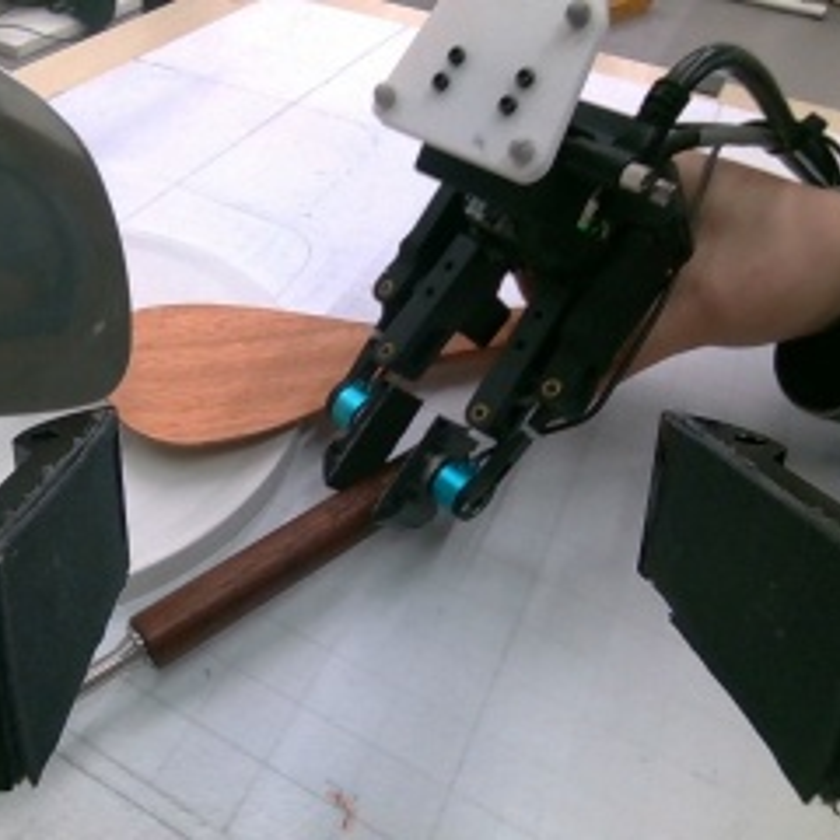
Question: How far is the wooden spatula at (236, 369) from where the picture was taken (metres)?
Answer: It's roughly 0.287 metres from the lens.

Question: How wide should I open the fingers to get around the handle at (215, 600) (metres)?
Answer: About 0.017 metres across.

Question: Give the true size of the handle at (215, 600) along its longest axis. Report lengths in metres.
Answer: 0.087 metres, roughly.

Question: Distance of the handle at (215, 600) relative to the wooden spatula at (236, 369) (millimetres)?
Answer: That's roughly 96 millimetres.

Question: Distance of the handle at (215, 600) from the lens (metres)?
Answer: Looks like 0.225 metres.

